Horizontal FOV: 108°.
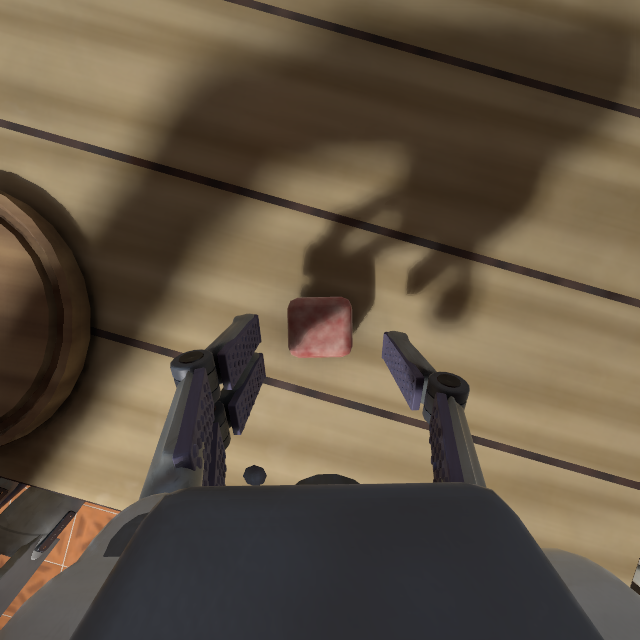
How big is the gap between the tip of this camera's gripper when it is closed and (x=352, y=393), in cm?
8.3

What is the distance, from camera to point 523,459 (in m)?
0.198

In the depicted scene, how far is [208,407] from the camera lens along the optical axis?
7.6 centimetres

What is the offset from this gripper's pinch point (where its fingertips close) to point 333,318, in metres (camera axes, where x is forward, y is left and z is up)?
(0.020, -0.007, 0.022)

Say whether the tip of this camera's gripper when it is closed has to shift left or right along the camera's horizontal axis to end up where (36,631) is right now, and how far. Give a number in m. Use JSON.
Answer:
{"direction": "left", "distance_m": 0.034}

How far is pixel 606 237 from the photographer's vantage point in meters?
0.193

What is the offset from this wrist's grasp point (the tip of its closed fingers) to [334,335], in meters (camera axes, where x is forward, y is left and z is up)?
(0.021, -0.008, 0.011)

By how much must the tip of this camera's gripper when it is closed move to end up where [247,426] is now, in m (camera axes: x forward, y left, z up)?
(0.068, 0.065, -0.071)

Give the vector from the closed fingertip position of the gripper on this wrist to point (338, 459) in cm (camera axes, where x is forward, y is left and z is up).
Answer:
(6.8, -1.5, -10.0)

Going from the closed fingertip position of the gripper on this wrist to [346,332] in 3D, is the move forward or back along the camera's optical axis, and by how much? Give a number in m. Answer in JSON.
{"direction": "forward", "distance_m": 0.022}

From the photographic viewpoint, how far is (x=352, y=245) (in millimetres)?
194

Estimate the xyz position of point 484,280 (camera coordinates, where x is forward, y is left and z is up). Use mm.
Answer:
(194, -139, 33)

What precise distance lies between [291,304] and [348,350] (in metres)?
0.049

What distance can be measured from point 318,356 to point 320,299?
1.53 inches

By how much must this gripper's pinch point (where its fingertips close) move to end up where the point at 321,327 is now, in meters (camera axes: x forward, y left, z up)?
(0.021, 0.001, 0.016)

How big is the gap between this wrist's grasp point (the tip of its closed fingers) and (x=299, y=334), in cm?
2.8

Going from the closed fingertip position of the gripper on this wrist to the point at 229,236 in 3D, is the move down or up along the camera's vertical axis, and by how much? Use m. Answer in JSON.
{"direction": "up", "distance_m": 0.092}

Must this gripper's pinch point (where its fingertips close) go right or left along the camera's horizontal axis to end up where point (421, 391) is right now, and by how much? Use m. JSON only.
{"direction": "right", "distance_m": 0.042}

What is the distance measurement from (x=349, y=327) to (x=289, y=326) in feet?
0.132

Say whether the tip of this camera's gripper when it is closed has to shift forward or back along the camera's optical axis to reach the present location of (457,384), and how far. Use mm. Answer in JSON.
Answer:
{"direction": "back", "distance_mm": 41}
